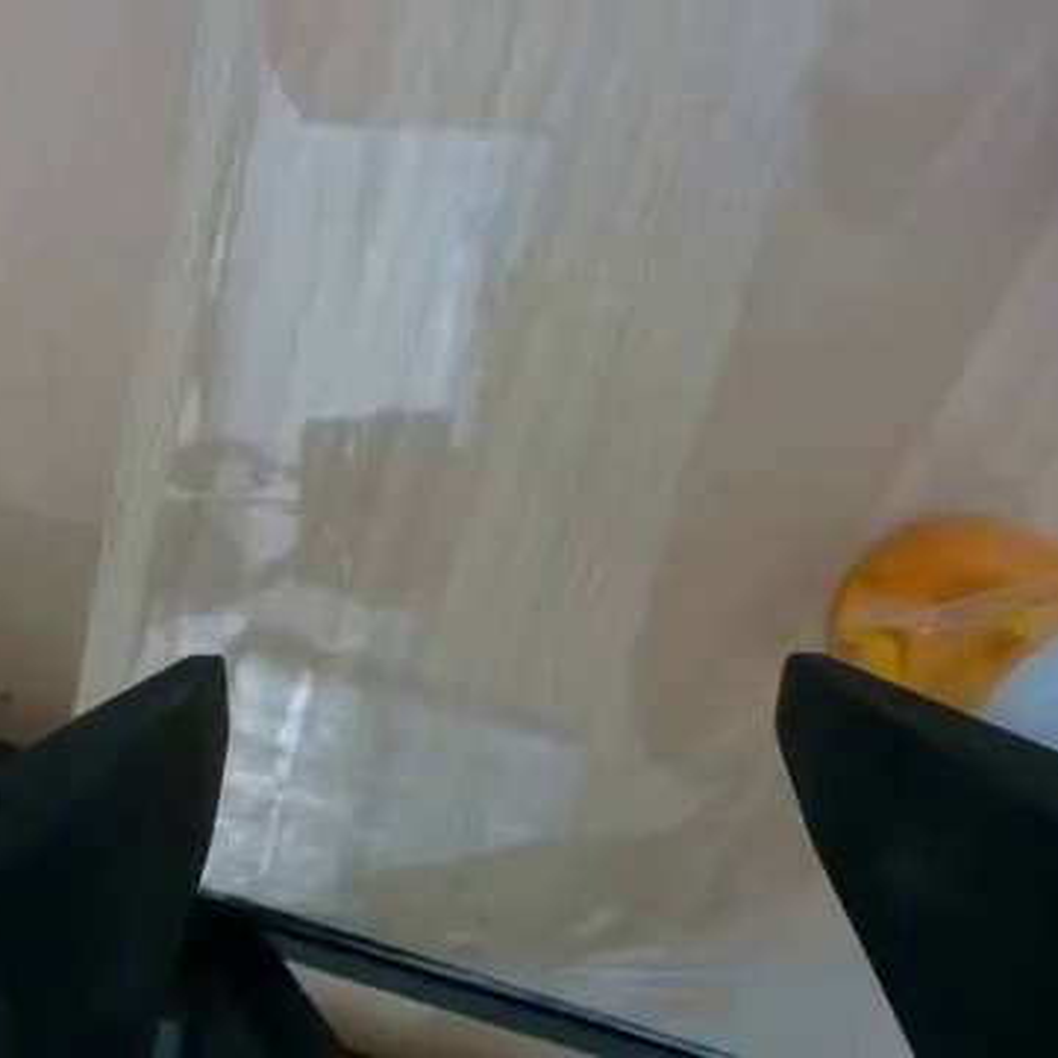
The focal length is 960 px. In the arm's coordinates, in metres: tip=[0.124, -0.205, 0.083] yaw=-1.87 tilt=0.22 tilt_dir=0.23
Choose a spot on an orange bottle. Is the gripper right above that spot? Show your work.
Orange bottle: pixel (962, 601)
Going straight down, the gripper lands at: (504, 602)
Offset right in the image ≈ 0.063 m
Offset up in the image ≈ 0.007 m
Image right, in the arm's axes = (cos(yaw), sin(yaw)) = (cos(-1.87), sin(-1.87)) = (-0.295, -0.956)
Image up, in the arm's axes = (-sin(yaw), cos(yaw)) = (0.956, -0.295)
Move = offset right · image right + offset up · image up = 0.063 · (-0.295, -0.956) + 0.007 · (0.956, -0.295) = (-0.012, -0.062) m
New position = tip + move = (0.124, -0.205) + (-0.012, -0.062) = (0.112, -0.267) m
Distance to move = √((-0.012)² + (-0.062)²) = 0.063 m
Lined up (within 0.02 m)? 0.063 ≥ 0.02, so no
